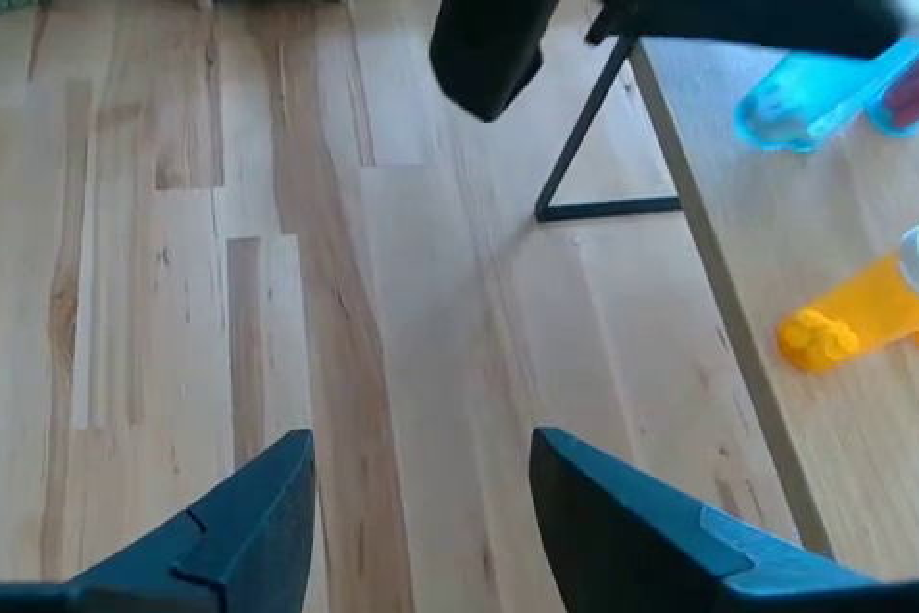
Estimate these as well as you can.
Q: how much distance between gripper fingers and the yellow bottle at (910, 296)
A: 0.157 metres
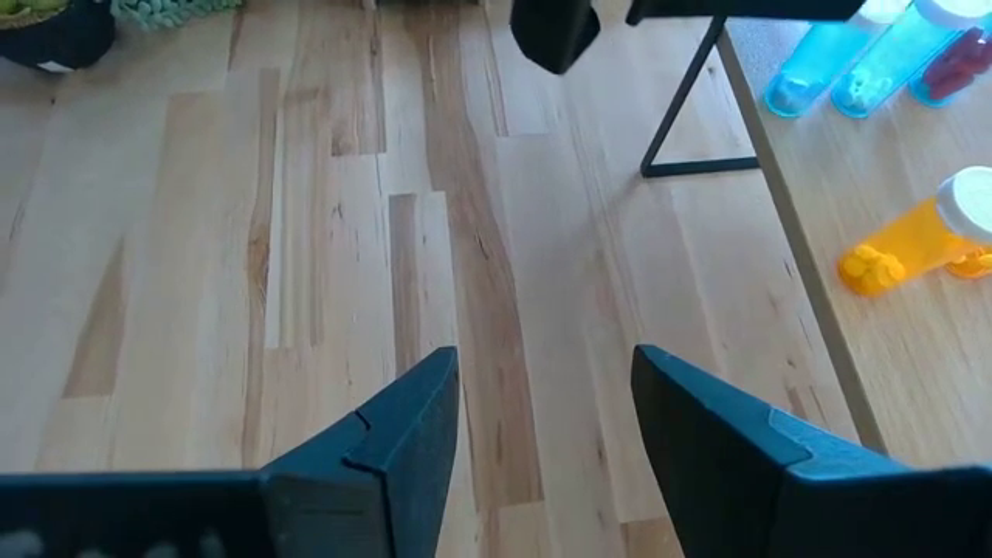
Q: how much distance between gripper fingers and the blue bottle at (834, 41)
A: 0.216 metres
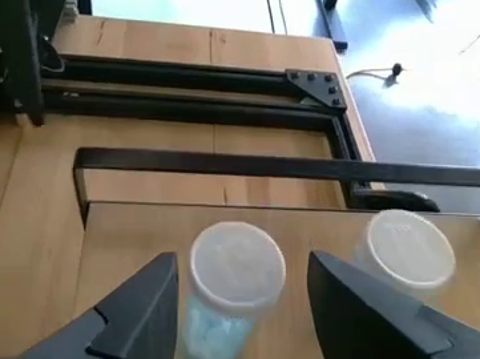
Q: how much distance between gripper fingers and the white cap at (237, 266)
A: 0.006 metres
